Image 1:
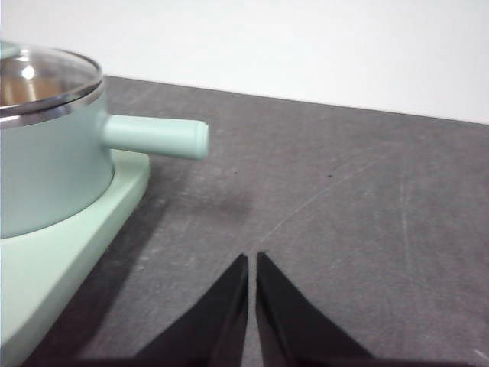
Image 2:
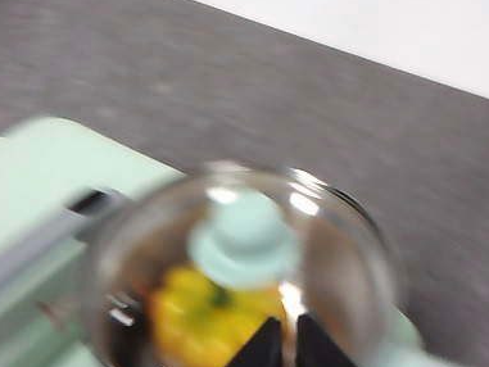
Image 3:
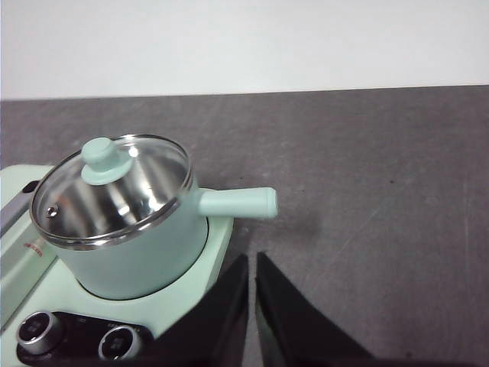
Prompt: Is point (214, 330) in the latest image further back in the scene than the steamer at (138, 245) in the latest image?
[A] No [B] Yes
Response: [A] No

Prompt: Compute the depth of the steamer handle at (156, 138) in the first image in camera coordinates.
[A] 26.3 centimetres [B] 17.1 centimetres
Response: [A] 26.3 centimetres

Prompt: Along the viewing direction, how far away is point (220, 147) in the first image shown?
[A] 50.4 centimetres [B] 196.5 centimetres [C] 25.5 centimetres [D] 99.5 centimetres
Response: [A] 50.4 centimetres

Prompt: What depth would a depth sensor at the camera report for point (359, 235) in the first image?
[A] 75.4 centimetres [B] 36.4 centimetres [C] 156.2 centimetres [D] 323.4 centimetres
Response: [B] 36.4 centimetres

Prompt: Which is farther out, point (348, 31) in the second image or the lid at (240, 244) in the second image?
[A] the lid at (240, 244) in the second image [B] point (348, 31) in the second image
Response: [B] point (348, 31) in the second image

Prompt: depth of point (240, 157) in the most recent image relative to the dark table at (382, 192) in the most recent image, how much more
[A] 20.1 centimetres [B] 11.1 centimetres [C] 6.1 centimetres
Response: [B] 11.1 centimetres

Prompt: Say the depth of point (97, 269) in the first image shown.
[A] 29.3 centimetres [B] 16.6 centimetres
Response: [A] 29.3 centimetres

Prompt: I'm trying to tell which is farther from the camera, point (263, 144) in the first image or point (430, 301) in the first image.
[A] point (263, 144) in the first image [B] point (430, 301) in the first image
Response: [A] point (263, 144) in the first image

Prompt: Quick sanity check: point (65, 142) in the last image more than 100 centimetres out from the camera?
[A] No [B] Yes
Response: [A] No

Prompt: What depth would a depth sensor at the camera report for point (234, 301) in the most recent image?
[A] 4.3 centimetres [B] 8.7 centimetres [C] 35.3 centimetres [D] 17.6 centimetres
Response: [B] 8.7 centimetres

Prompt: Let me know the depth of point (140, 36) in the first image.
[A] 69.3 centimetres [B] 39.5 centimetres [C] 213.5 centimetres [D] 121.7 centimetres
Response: [A] 69.3 centimetres

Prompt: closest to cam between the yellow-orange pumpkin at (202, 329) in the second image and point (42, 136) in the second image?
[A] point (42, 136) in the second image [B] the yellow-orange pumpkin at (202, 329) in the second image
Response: [B] the yellow-orange pumpkin at (202, 329) in the second image

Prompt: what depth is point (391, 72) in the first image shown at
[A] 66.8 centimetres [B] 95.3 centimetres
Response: [A] 66.8 centimetres

